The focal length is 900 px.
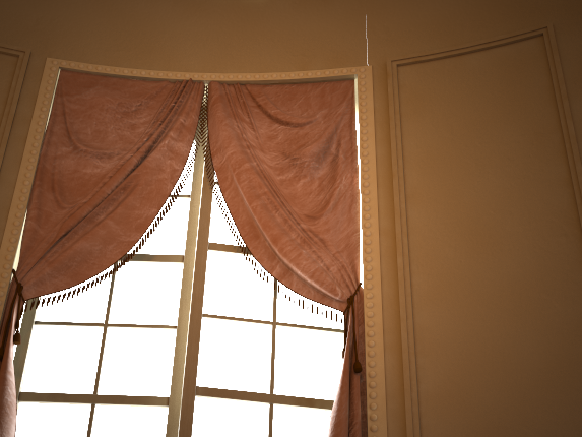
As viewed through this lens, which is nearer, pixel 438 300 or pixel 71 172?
pixel 438 300

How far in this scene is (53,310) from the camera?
11.6 feet

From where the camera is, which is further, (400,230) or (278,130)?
(278,130)

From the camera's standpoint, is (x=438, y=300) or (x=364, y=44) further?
(x=364, y=44)

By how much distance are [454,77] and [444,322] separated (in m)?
1.14

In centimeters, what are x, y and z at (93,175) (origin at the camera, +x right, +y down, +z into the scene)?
(-79, -17, 358)

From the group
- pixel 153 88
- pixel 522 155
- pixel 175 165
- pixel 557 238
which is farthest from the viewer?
pixel 153 88

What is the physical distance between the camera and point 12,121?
3.69m

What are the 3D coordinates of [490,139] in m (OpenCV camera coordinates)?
(0.78, -0.31, 3.55)

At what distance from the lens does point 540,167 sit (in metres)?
3.39

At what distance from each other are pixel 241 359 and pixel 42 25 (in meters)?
1.81

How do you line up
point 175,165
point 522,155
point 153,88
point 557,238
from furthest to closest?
point 153,88
point 175,165
point 522,155
point 557,238

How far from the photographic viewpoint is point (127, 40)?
13.4ft

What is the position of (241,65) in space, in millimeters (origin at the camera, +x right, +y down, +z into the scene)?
(-223, -684, 4026)

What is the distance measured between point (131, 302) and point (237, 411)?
2.16 ft

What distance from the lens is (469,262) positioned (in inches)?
129

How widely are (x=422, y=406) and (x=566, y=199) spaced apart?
0.93 m

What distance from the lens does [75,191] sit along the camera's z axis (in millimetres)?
3549

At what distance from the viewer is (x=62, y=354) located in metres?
3.43

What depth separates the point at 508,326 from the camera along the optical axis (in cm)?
309

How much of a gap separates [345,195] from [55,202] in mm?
1145

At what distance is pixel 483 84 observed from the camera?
146 inches

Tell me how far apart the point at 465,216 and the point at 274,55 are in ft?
4.03
